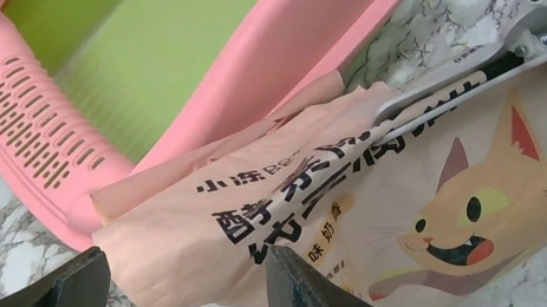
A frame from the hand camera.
**If someone crossed the beige cat pouch at pixel (412, 198) over to the gripper's opposite side, would it move right or left as seen by the camera?**
Left

**If the gripper moved left, as seen from its wrist camera, would that carry it toward the beige cat pouch at pixel (412, 198)?**
No

